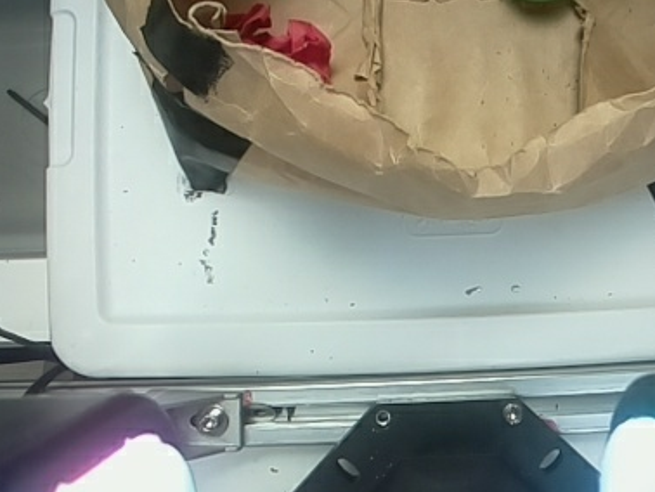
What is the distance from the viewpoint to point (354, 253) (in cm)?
28.2

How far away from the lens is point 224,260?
28.9cm

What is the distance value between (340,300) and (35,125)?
18.5cm

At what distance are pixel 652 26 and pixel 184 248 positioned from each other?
0.853 feet

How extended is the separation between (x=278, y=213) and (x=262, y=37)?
0.084 m

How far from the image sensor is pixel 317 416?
0.919 ft

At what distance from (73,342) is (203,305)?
0.227ft

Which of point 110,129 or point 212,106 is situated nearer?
point 212,106

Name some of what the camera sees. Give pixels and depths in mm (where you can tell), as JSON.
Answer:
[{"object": "white plastic lid", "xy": [456, 281], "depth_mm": 277}, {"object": "red paper", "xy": [288, 40]}]

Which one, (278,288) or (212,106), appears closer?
(212,106)

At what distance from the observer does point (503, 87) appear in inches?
10.91

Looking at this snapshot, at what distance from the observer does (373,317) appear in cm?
28.0

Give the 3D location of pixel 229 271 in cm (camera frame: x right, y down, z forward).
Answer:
(-4.9, 1.2, 28.8)

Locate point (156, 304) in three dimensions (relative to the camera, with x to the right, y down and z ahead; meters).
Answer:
(-0.085, 0.029, 0.291)

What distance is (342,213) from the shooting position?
283 millimetres

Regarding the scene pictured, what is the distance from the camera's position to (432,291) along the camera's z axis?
27.8cm

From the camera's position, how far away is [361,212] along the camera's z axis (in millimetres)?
282
